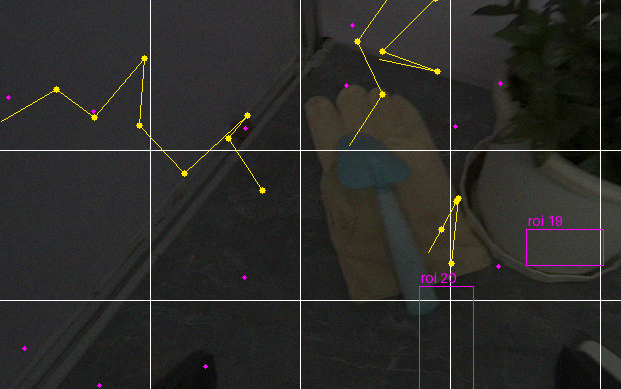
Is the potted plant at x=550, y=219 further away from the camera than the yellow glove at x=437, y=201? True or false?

False

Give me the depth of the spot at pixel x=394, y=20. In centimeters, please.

Approx. 46.8 cm

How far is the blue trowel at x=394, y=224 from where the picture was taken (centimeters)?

Approx. 30.4 cm

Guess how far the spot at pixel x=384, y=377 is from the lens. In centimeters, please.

Approx. 26.4 cm

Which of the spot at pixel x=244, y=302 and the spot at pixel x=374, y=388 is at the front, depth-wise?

The spot at pixel x=374, y=388

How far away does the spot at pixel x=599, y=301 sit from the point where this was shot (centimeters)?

Approx. 26.8 cm

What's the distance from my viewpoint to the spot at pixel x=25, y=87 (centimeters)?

Approx. 27.5 cm

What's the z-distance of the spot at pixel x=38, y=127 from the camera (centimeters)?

Approx. 29.0 cm

